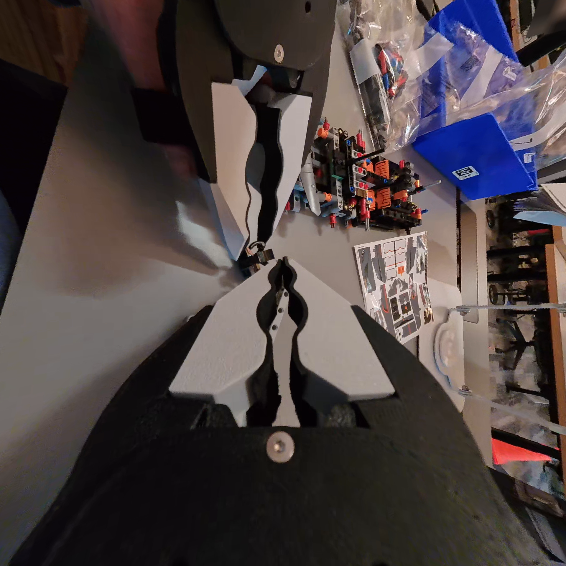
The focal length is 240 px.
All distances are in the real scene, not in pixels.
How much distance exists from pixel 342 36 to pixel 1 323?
1.452 feet

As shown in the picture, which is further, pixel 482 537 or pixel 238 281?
pixel 238 281

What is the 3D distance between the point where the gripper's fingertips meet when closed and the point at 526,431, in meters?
5.281

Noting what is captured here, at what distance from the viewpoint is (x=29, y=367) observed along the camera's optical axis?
126 millimetres

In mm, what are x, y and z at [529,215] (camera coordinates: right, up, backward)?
(386, 105, -371)

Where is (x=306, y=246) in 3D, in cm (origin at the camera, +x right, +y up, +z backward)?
(2.4, 3.8, -24.7)

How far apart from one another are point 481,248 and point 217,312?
2.261 feet

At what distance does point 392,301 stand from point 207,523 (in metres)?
0.333

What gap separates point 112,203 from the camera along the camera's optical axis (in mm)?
153

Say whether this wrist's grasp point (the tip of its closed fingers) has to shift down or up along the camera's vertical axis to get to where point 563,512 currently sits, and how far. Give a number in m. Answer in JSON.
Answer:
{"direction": "down", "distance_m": 0.357}

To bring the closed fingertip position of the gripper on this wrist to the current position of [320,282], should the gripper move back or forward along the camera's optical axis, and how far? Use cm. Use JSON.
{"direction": "back", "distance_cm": 4.4}

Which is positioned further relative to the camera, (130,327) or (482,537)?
(130,327)

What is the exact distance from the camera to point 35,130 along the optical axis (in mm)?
142

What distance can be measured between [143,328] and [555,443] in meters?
6.595

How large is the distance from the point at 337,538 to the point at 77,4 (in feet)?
0.829

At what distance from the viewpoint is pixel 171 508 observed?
41 mm

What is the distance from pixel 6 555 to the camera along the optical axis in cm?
11.7

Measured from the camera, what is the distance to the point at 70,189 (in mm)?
141

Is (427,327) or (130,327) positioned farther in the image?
(427,327)

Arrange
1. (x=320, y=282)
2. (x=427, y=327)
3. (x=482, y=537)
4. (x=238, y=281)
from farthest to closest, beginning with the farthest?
(x=427, y=327) > (x=238, y=281) > (x=320, y=282) > (x=482, y=537)

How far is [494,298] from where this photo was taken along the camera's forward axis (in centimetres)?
294.7

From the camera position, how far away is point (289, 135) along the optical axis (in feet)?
0.461

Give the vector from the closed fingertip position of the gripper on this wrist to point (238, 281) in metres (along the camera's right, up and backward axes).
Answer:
(-0.038, -0.013, -0.048)

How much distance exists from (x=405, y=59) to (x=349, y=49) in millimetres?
98

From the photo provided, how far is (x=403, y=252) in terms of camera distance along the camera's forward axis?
0.340 metres

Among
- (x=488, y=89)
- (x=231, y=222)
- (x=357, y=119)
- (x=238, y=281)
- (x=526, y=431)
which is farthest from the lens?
(x=526, y=431)

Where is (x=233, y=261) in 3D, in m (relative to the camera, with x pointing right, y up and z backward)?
(-0.042, 0.018, -0.198)
